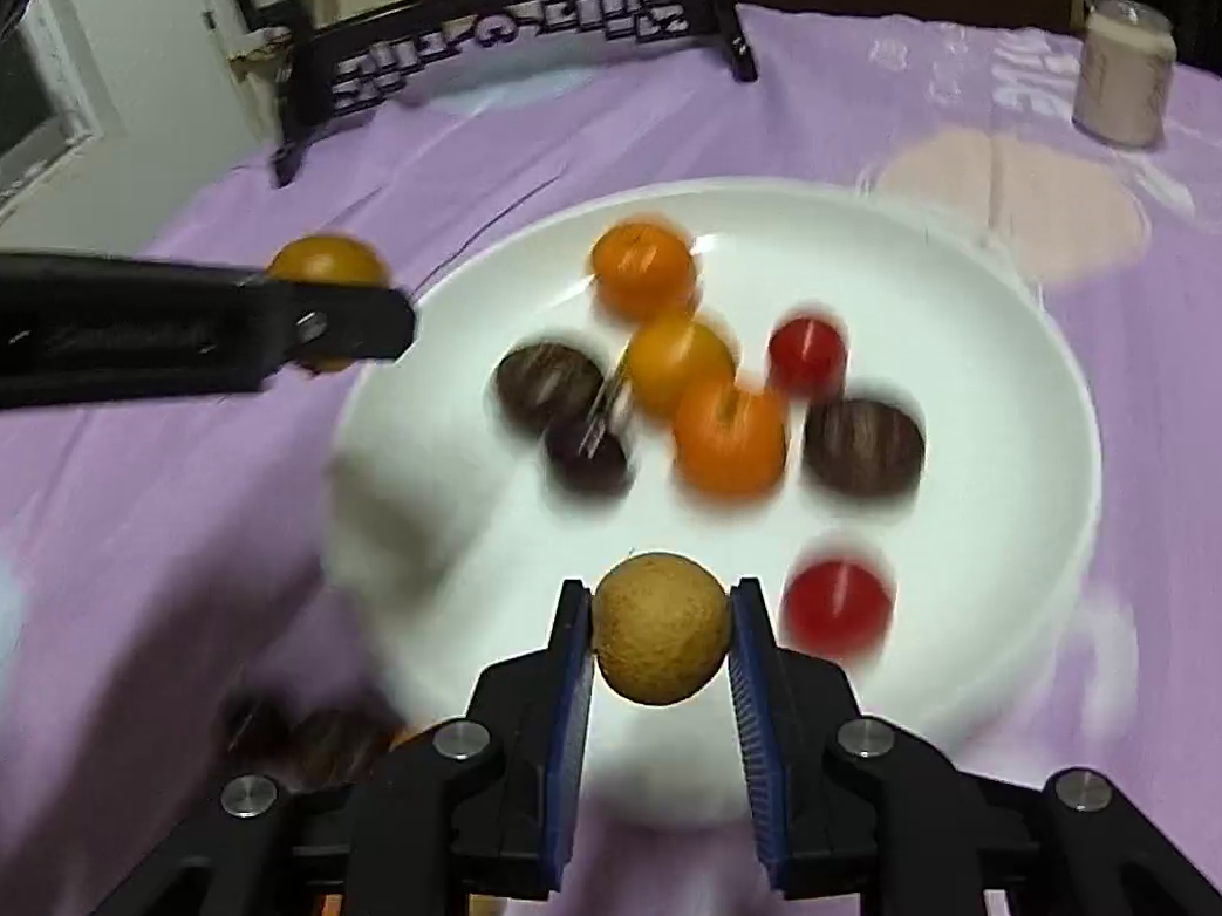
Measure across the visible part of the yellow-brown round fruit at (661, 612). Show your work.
True span: about 2.5 cm
Edge pixels: (661, 553), (661, 705)
Span in pixels = 705 - 553 = 152 px
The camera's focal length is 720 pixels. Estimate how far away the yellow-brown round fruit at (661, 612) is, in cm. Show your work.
Depth = focal length * true span / span in pixels = 720 * 2.5 / 152 = 11.8 cm
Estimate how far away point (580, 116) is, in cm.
47.9
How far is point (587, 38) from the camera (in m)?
0.53
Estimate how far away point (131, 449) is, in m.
0.30
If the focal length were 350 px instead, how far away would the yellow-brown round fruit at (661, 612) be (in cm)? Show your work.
Depth = focal length * true span / span in pixels = 350 * 2.5 / 152 = 5.8 cm
